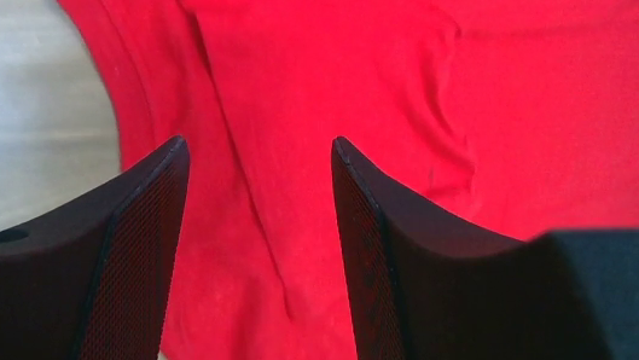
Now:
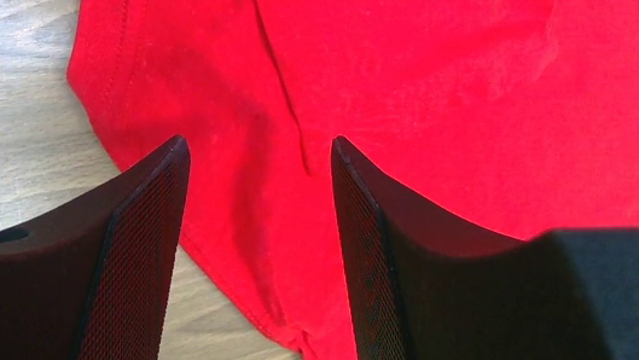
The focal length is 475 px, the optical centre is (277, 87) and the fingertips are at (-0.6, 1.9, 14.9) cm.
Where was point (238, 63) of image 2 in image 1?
[236, 237]
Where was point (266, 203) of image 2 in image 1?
[259, 347]
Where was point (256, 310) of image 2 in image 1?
out of view
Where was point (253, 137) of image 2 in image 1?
[247, 294]
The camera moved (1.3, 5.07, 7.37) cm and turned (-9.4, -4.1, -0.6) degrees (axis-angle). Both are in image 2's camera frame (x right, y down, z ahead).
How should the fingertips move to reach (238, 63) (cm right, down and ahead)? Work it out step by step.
Match in image 1: (236, 237)
Lens distortion: small
Corrected for the turn = (236, 237) rotated by (9.4, 4.1, 0.6) degrees = (270, 154)
Shift in y = 154 - 63 = 91 px
Pixels from centre = 154 - 87 = 67 px
Depth = (focal length * move down - pixels from centre * move ahead) / shift = (475 * 5.07 - 67 * 7.37) / 91 = (2408.25 - 493.79) / 91 = 1914.46 / 91 = 21.0 cm
Right of the camera = (x - centre x) * depth / focal length = (238 - 277) * 21.0 / 475 = -1.7 cm
Down from the camera = (y - centre y) * depth / focal length = (63 - 87) * 21.0 / 475 = -1.1 cm
From the fingertips = (right, down, depth) - fingertips = (-1.7, -1.1, 21.0) - (-0.6, 1.9, 14.9) = (-1.1, -3.0, 6.1) cm
Is that point where the fingertips would close? no
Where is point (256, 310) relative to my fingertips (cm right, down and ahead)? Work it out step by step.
Match in image 1: out of view, so can't triangulate
Depth by eye ~ 23.0 cm
Right of the camera = (x - centre x) * depth / focal length = (256 - 277) * 23.0 / 475 = -1.0 cm
Down from the camera = (y - centre y) * depth / focal length = (310 - 87) * 23.0 / 475 = 10.8 cm
From the fingertips = (right, down, depth) - fingertips = (-1.0, 10.8, 23.0) - (-0.6, 1.9, 14.9) = (-0.4, 8.9, 8.1) cm
Is that point where the fingertips would close? no
